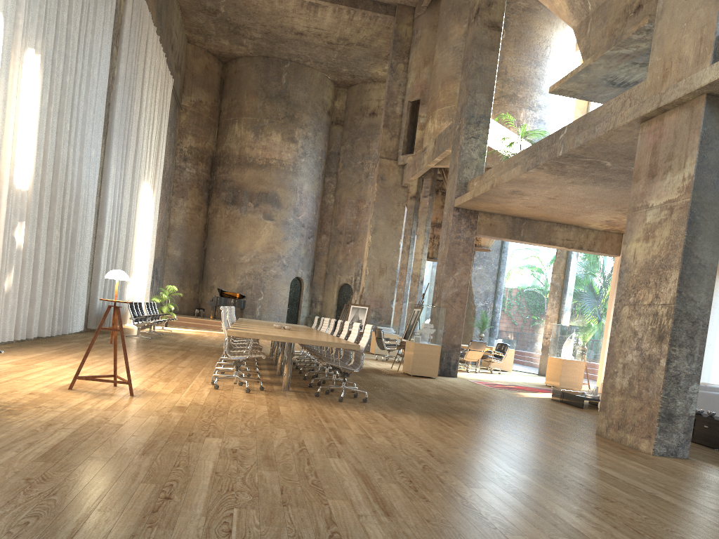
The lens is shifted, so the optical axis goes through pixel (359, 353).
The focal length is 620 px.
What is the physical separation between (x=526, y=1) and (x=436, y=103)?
11.3 feet

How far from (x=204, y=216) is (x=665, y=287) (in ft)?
77.7

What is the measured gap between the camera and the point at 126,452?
4138 mm

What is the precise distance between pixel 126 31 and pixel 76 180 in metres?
4.87

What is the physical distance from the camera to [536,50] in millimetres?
16828

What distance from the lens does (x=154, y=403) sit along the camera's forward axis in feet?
20.0

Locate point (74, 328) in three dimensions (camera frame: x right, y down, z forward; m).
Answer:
(-5.95, -0.52, 12.85)

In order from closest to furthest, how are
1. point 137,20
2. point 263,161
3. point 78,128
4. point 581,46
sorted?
1. point 78,128
2. point 581,46
3. point 137,20
4. point 263,161

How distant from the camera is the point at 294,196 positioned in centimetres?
2676

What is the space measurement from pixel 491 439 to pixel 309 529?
3.70 meters

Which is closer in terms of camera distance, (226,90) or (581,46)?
(581,46)

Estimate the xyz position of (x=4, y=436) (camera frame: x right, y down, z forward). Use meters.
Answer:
(-2.39, 0.57, 4.15)

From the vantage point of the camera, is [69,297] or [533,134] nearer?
[69,297]

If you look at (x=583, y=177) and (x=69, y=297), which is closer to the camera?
(x=583, y=177)

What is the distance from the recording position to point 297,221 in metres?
27.0

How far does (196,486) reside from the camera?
3580mm

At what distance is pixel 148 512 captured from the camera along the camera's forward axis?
3049mm

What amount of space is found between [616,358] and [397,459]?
387 centimetres

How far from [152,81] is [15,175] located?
10.8m

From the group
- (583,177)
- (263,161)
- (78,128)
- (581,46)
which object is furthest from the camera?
(263,161)

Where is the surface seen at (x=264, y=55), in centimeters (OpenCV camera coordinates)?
(-399, -1248, 2591)

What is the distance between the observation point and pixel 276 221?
2650cm

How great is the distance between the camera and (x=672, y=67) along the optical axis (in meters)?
7.05
